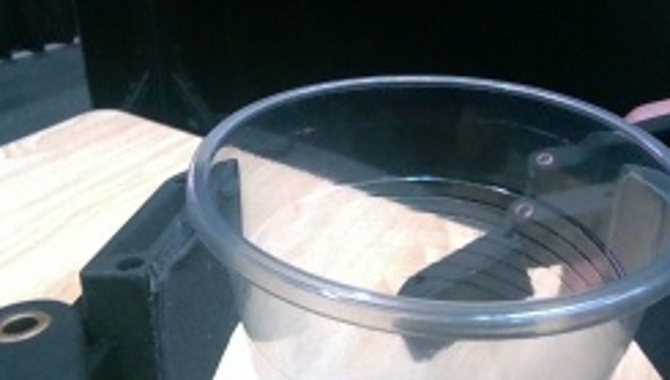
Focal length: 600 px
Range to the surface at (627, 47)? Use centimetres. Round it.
Somewhere near 83 centimetres.
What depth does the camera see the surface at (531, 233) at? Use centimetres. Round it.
13 centimetres, roughly.
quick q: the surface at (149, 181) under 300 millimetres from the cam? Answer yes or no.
No.
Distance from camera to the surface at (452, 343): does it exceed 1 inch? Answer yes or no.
Yes.
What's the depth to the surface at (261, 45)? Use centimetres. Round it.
Roughly 124 centimetres.
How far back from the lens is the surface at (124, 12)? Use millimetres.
1380 millimetres, roughly.
